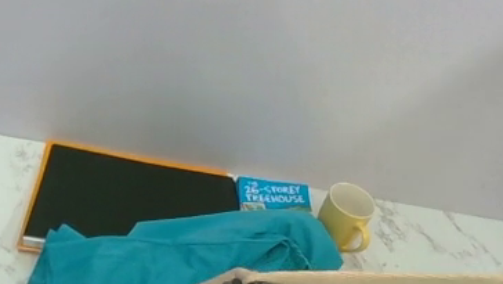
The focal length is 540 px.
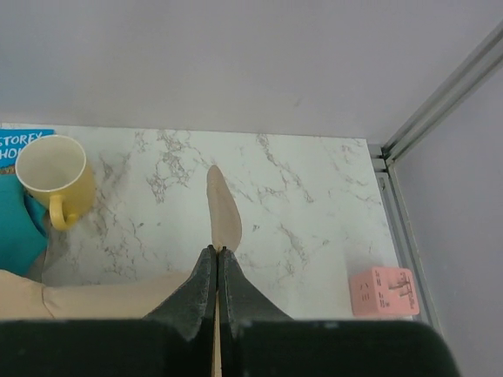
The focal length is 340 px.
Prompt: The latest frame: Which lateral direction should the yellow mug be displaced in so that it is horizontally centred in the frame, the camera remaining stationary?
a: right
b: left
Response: a: right

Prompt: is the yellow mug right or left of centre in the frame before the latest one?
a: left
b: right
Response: b: right

